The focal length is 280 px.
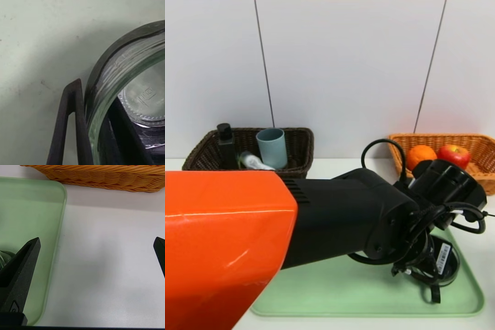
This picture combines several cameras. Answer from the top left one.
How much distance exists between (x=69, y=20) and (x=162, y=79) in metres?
0.06

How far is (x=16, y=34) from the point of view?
0.15m

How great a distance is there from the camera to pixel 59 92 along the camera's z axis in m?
0.15

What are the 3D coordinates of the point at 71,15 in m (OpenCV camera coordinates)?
(-0.006, -0.035, 0.150)

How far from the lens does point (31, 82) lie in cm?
14.8

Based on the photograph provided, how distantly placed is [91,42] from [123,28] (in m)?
0.02

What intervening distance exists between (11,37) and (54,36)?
2.3 cm

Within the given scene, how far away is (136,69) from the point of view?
0.373 feet

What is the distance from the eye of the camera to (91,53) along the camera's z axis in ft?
0.50

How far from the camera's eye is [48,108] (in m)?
0.15

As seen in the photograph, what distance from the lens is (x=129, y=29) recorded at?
0.510ft

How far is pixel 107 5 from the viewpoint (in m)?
0.15

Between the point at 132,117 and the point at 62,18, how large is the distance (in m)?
0.06

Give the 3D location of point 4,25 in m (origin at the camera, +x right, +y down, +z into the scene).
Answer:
(-0.041, -0.029, 0.145)

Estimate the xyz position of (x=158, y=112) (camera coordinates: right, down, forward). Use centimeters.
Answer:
(3.8, 1.5, 14.2)

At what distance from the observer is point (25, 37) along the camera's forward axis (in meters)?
0.15

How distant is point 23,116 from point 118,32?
68mm
